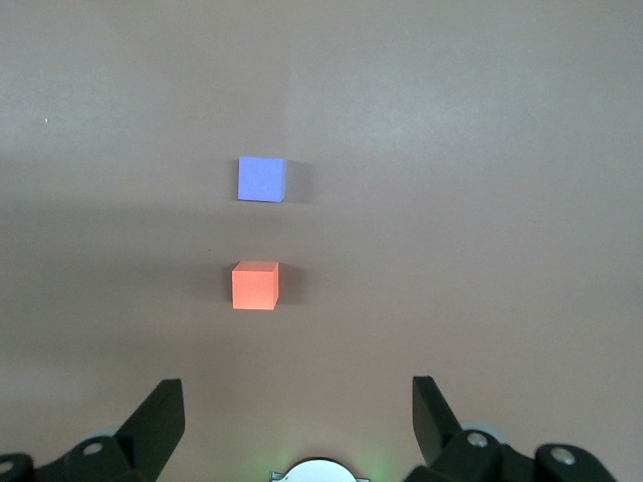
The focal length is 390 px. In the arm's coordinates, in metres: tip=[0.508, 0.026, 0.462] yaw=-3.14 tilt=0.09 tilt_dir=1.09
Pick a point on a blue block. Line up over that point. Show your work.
Blue block: at (262, 175)
Going straight down, the gripper lands at: (327, 221)
Offset right in the picture: about -0.089 m
Offset up in the picture: about 0.075 m
Picture right, in the arm's axes = (cos(yaw), sin(yaw)) = (cos(-3.14), sin(-3.14)) = (-1.000, -0.002)
Picture up, in the arm's axes = (-sin(yaw), cos(yaw)) = (0.002, -1.000)
Move = offset right * picture right + offset up * picture up = -0.089 * (-1.000, -0.002) + 0.075 * (0.002, -1.000) = (0.089, -0.075) m
New position = tip + move = (0.508, 0.026) + (0.089, -0.075) = (0.597, -0.049) m
Distance to move = sqrt(0.089^2 + (-0.075)^2) = 0.116 m
Lined up already (within 0.02 m)? 0.116 >= 0.02, so no
